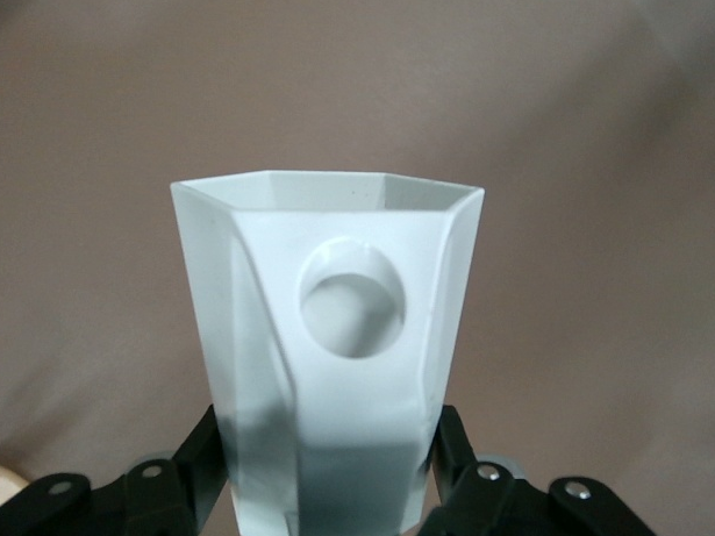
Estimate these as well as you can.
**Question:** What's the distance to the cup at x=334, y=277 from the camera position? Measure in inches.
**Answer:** 4.8

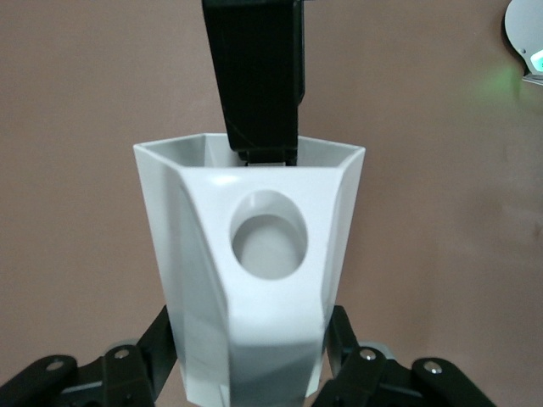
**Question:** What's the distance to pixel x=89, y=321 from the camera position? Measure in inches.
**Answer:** 17.9

